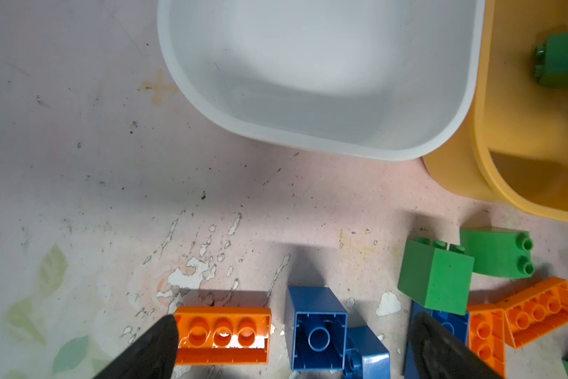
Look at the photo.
(1) If the robot grabbed the green brick at (x=499, y=248) when it meant to grab the orange brick at (x=222, y=335), did it err to the left or right?
Solution: Right.
(2) Going to the green lego at (x=435, y=277) after the blue brick at (x=315, y=311), would the gripper head left or right?
Solution: Right.
(3) If we cropped this photo down to only its right half, would the green brick at (x=499, y=248) still be in it?
Solution: Yes.
(4) From the camera's spot, on which side of the blue brick at (x=315, y=311) should I tell someone to look for the orange brick at (x=222, y=335), left or right?
Solution: Left.
(5) Reading the picture as a north-up map, is the orange brick at (x=222, y=335) further south than the green brick at (x=499, y=248)?
Solution: Yes.
(6) The green lego at (x=435, y=277) would end up on which side, right or left, if the picture were turned through 360°?
Solution: Right.
